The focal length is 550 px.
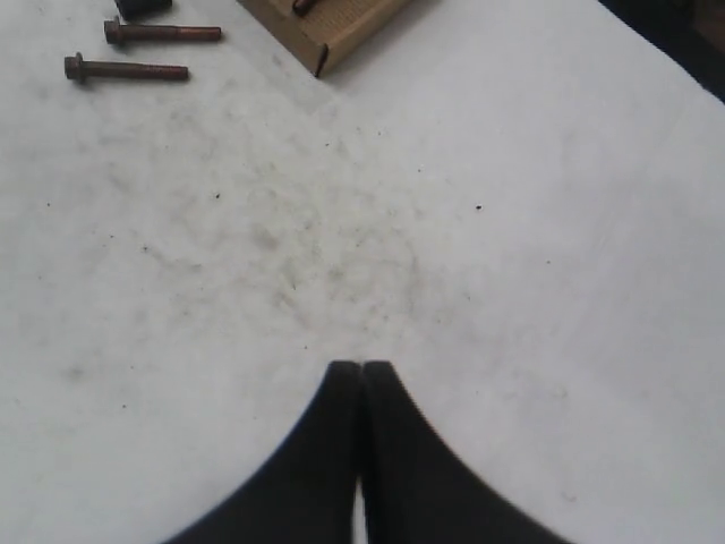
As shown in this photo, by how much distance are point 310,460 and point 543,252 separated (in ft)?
1.164

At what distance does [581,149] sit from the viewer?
1.415 ft

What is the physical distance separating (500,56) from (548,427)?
0.912 ft

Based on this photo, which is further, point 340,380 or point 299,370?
point 299,370

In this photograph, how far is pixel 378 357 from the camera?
0.361 metres

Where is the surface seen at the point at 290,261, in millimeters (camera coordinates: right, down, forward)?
(-49, 9, 363)

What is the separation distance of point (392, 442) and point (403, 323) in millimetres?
288

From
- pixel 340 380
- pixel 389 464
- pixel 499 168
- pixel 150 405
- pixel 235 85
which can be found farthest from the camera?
pixel 499 168

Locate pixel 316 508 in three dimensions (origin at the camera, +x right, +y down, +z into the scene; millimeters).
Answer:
(-6, 31, 66)

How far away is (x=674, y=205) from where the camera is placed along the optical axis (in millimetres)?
438

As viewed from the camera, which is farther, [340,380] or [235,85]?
[235,85]

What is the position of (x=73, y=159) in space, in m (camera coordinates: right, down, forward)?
(-0.182, -0.055, 0.349)

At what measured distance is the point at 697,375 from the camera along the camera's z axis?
16.03 inches

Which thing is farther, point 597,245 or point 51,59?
point 597,245

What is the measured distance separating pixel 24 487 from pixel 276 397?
142mm

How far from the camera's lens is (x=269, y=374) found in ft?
1.128

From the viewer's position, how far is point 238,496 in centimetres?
7.0

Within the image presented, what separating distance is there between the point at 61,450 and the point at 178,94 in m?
0.228

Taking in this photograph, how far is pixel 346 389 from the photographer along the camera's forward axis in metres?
0.100

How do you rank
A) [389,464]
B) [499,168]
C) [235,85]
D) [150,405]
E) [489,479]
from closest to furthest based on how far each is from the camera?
[389,464] → [150,405] → [489,479] → [235,85] → [499,168]

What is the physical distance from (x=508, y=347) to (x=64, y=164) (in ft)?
1.021

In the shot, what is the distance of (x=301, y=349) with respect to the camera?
35.2 cm

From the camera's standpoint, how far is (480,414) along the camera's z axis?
36.6 cm
